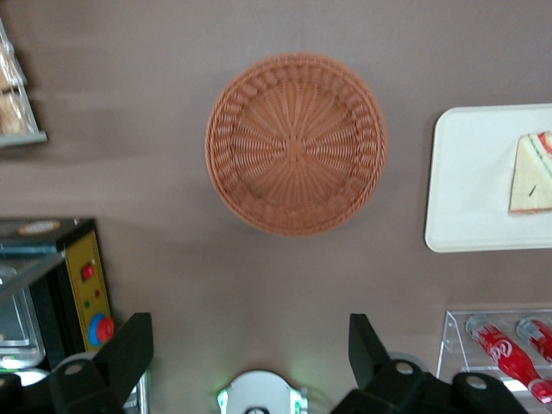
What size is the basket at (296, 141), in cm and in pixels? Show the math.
Real size ≈ 29.1 cm
Edge pixels: (296, 53), (296, 235)
Size in pixels = 235 − 53 = 182 px
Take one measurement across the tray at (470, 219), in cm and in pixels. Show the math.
Real size ≈ 26.8 cm
Edge pixels: (488, 107), (488, 249)
Size in pixels = 249 − 107 = 142 px
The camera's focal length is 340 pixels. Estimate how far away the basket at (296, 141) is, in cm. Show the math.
Depth = focal length × real size / size in pixels = 340 × 29.1 / 182 = 54.4 cm
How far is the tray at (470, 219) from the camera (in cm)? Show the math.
Depth = focal length × real size / size in pixels = 340 × 26.8 / 142 = 64.2 cm
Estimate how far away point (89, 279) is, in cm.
60.6
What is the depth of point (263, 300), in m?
0.687
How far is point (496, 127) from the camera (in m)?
0.576
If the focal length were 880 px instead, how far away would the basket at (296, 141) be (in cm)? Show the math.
Depth = focal length × real size / size in pixels = 880 × 29.1 / 182 = 140.7 cm
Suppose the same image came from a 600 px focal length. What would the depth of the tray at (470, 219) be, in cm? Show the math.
Depth = focal length × real size / size in pixels = 600 × 26.8 / 142 = 113.2 cm
